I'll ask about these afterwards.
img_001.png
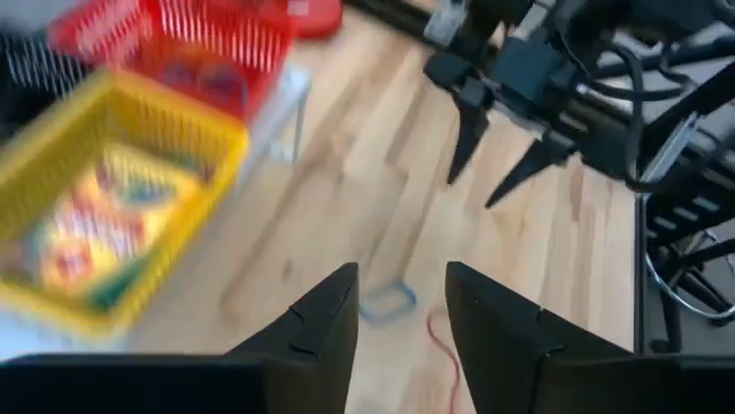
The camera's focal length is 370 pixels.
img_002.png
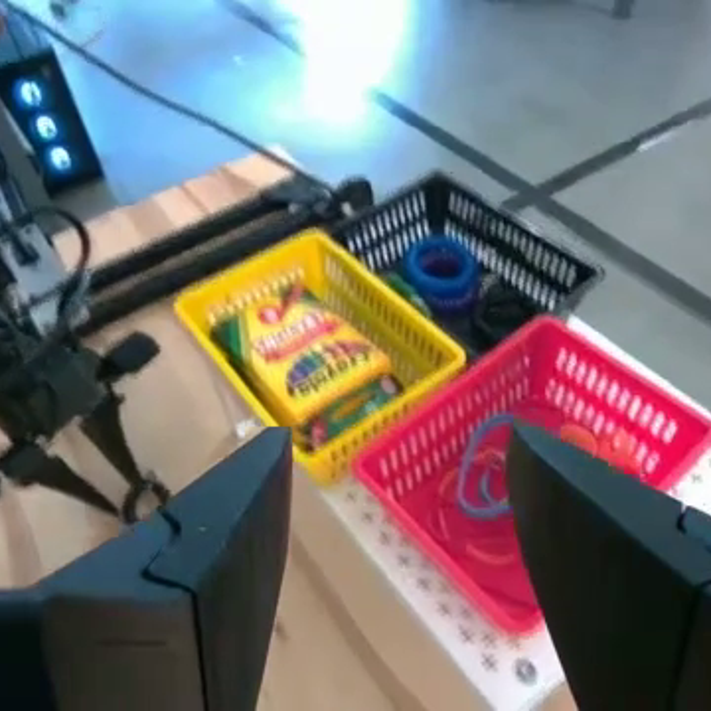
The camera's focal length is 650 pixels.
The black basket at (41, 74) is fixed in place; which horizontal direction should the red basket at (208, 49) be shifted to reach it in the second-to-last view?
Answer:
Left
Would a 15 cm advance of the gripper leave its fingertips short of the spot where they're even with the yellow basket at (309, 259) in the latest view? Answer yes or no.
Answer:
Yes
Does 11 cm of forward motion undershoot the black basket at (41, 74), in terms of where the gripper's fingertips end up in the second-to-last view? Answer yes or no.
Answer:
Yes
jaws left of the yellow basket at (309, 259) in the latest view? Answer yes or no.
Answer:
No
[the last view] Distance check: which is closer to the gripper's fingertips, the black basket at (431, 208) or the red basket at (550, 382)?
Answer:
The red basket
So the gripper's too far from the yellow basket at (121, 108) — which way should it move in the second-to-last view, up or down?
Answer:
Up
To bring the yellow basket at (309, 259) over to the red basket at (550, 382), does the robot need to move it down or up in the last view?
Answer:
Down
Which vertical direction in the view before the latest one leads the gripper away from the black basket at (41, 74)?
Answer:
Down
